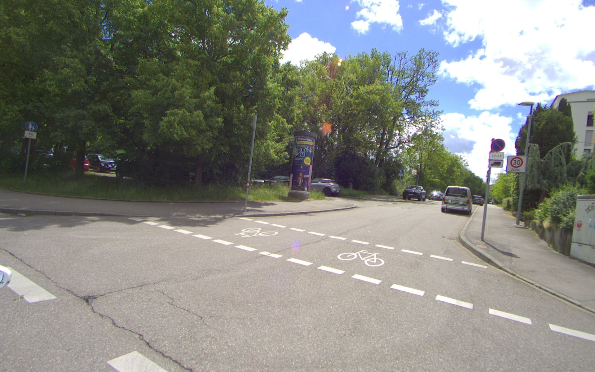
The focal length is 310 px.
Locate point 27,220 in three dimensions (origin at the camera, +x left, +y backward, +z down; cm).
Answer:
(722, -813, 66)

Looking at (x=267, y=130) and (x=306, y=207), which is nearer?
(x=267, y=130)

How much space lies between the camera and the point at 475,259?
7.79m

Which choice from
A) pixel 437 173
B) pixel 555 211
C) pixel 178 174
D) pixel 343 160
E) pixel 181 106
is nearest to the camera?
pixel 555 211

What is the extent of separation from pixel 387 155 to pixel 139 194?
114ft

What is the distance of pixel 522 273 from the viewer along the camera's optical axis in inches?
265

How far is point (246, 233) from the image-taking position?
338 inches

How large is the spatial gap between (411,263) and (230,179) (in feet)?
44.3

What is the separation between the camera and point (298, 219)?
12061 millimetres

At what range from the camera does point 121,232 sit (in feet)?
24.3

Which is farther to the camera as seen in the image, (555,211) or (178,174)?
(178,174)

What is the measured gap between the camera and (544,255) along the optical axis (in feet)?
26.9

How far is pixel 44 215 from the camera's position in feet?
28.3

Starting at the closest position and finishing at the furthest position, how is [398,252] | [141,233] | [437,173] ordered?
[141,233], [398,252], [437,173]

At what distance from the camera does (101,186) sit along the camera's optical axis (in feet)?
51.9

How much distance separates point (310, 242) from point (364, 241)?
170cm

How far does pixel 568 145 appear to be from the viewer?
636 inches

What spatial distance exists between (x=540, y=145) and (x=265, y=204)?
17.3 meters

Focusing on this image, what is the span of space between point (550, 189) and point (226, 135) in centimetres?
1728

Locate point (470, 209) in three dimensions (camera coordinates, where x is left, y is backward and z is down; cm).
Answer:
(-1125, -2007, 95)

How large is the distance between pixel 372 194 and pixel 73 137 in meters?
28.7

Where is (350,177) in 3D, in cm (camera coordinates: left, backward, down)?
(-610, -3586, -192)

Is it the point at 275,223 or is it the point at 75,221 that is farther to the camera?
the point at 275,223
